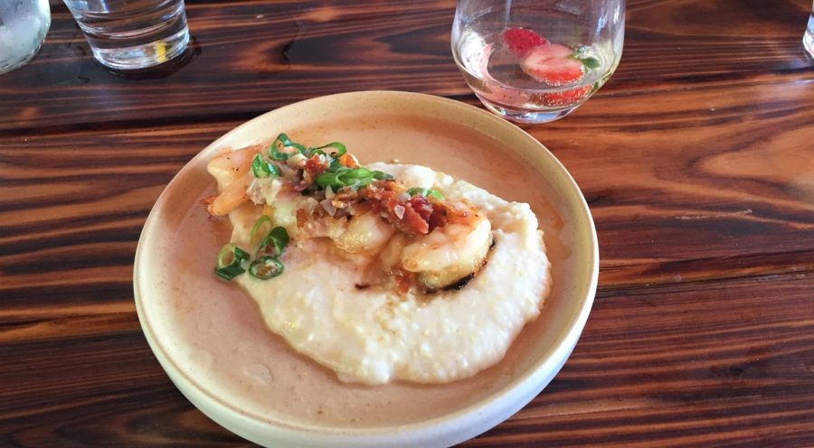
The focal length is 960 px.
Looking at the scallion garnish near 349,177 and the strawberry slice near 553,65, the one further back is the strawberry slice.
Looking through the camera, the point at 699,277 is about 0.46 m away.
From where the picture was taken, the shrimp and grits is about 0.43 m away.
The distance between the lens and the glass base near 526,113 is 0.54 m.
